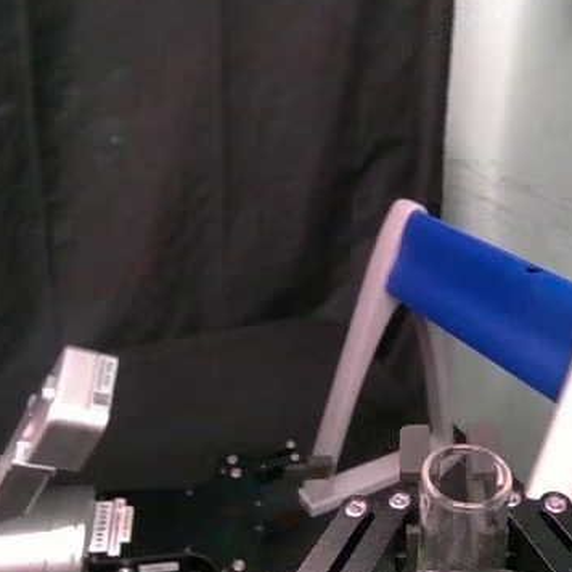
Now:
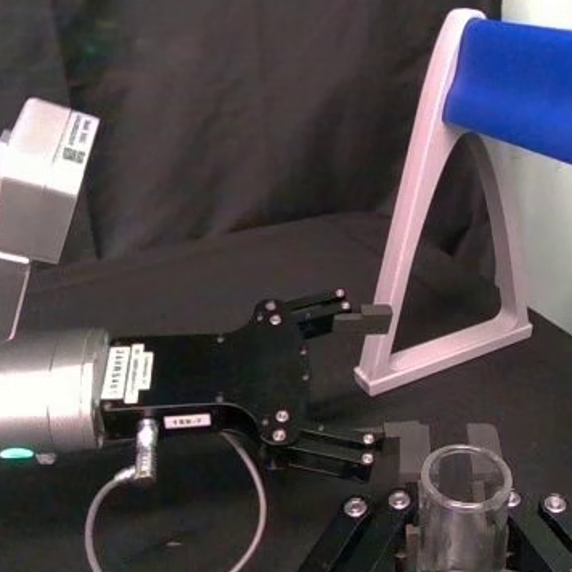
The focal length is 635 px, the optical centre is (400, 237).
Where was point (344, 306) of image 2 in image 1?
[294, 457]
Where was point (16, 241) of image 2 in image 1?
[51, 459]
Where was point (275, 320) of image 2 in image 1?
[235, 473]
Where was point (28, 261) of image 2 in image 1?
[54, 469]
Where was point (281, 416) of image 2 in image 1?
[238, 566]
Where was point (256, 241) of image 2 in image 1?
[208, 345]
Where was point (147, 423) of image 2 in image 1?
[125, 571]
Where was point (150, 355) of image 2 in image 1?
[130, 509]
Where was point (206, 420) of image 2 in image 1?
[175, 566]
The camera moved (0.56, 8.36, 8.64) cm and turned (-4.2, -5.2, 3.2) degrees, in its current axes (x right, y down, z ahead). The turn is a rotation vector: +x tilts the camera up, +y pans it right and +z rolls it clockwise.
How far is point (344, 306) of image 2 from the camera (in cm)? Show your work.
Match in image 1: (294, 457)
Lens distortion: small
With the camera's turn undone = (294, 457) rotated by (4.2, 5.2, -3.2) degrees = (365, 408)
Parallax in y = 408 − 306 = 102 px
Pixels from centre = 408 − 237 = 171 px
Depth = (focal length × move down − pixels from centre × move ahead) ÷ parallax = (635 × 8.36 − 171 × 8.64) ÷ 102 = (5308.6 − 1477.44) ÷ 102 = 3831.16 ÷ 102 = 37.6 cm
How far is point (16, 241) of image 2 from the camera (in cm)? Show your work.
Match in image 1: (51, 459)
Lens distortion: small
With the camera's turn undone = (51, 459) rotated by (4.2, 5.2, -3.2) degrees = (140, 416)
Parallax in y = 416 − 241 = 175 px
Pixels from centre = 416 − 237 = 179 px
Depth = (focal length × move down − pixels from centre × move ahead) ÷ parallax = (635 × 8.36 − 179 × 8.64) ÷ 175 = (5308.6 − 1546.56) ÷ 175 = 3762.04 ÷ 175 = 21.5 cm
